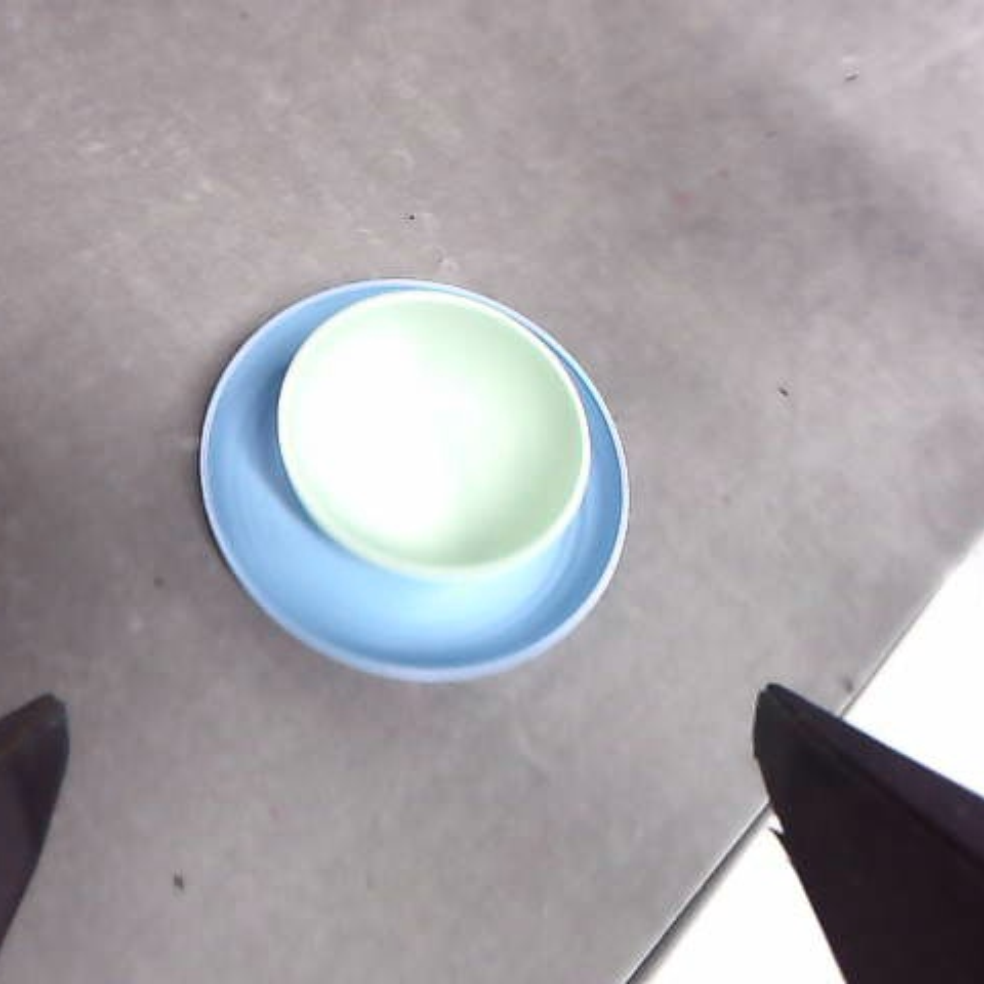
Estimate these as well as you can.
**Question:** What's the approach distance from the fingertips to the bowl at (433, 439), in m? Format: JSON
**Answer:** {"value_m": 0.335}

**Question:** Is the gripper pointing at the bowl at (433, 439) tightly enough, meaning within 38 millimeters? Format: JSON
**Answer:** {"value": false}

